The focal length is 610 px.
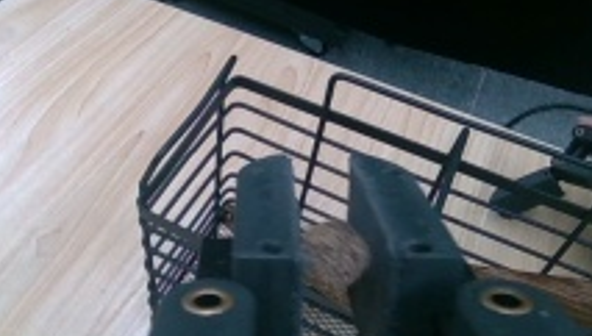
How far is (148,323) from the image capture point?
0.318m

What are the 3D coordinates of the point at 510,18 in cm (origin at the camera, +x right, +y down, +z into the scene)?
(39.4, -27.8, 114.6)

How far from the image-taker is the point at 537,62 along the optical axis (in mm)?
1178

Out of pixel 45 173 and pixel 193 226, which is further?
pixel 45 173

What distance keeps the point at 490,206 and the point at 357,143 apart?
0.333 feet

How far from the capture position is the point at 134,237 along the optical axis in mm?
352

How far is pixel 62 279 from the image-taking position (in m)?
0.327

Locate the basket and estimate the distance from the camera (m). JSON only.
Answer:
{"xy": [223, 137], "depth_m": 0.282}

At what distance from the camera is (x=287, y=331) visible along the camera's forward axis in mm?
78

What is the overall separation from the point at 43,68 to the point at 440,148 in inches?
11.68

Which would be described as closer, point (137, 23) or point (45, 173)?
point (45, 173)

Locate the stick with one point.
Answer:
(568, 298)

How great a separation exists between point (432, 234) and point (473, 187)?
0.347m

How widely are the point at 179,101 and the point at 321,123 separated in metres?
0.201

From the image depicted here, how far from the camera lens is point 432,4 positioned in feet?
3.946

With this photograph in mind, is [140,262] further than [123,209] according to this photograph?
No

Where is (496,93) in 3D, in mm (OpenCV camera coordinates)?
(476, -179, 1478)

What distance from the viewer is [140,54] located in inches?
18.11

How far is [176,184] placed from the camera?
0.383 metres
